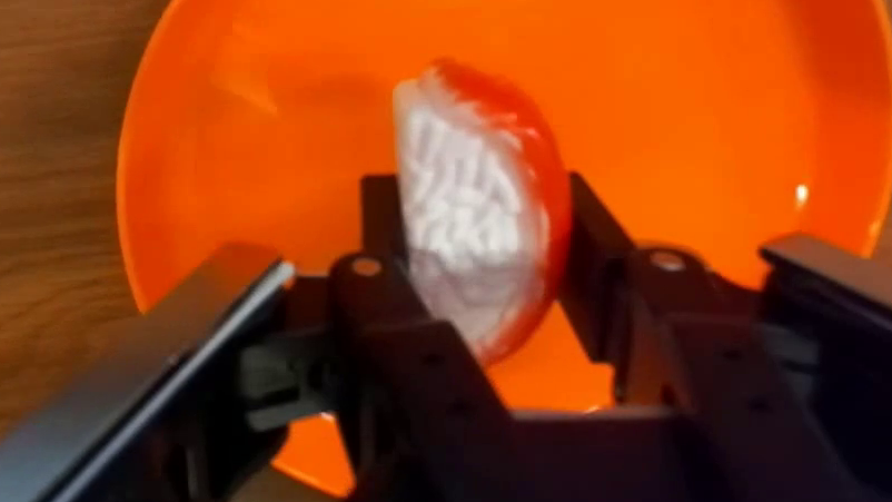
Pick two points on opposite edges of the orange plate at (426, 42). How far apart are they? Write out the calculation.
True span ≈ 16.6 cm
Edge pixels: (146, 54), (888, 24)
Span in the image = √((888 − 146)² + (54 − 24)²) = 743 px
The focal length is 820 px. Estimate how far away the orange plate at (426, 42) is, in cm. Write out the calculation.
Distance = focal length × true span / span in the image = 820 × 16.6 / 743 = 18.3 cm
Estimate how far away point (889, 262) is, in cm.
23.3
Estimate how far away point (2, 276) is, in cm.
21.5
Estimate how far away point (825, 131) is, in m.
0.206
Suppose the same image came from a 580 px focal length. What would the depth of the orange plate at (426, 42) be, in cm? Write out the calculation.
Distance = focal length × true span / span in the image = 580 × 16.6 / 743 = 13.0 cm
